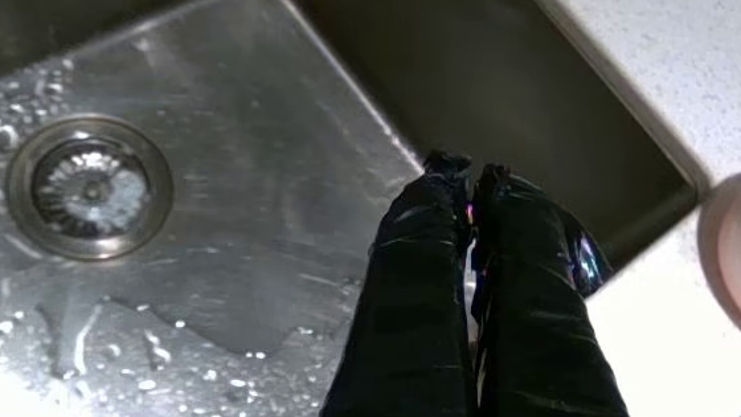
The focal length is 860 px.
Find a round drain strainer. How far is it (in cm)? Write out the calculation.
Position in the image: (91, 175)
Opposite edges: (8, 187), (171, 187)
Size in pixels = 171 − 8 = 163 px
Actual size ≈ 11.2 cm
Depth = focal length × actual size ÷ size in pixels = 860 × 11.2 ÷ 163 = 59.1 cm
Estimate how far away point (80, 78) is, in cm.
64.6
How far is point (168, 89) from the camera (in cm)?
66.5
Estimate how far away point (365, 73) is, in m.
0.704
